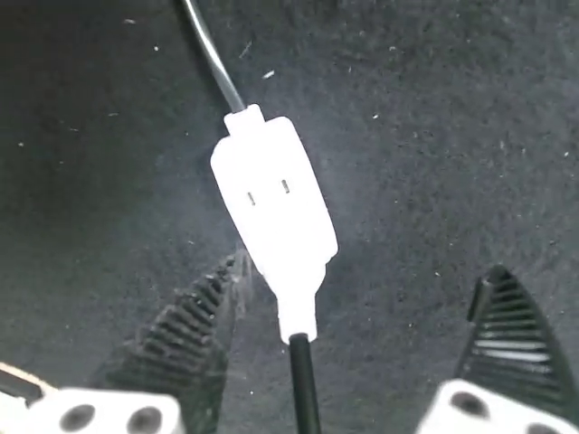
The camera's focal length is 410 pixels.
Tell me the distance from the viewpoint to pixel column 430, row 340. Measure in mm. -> 185mm
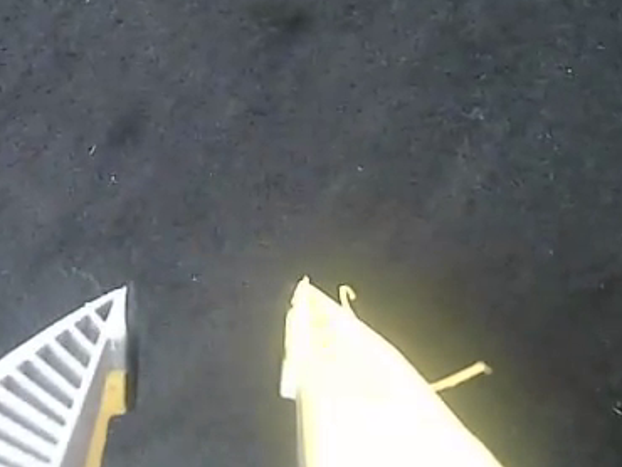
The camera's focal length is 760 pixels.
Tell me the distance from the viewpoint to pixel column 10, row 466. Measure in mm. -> 84mm
